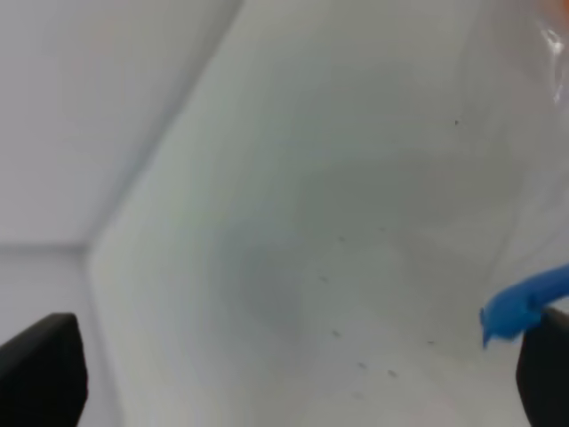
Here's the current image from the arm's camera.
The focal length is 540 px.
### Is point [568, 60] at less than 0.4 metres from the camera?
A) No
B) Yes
B

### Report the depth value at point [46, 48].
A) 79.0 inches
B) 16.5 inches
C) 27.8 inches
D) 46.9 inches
B

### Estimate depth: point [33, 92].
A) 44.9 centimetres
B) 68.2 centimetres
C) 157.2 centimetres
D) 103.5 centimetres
A

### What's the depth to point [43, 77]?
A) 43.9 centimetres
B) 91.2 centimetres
A

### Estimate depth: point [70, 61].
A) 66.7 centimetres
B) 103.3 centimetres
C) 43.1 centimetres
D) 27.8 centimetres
C

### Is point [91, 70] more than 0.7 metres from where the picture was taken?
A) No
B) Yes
A

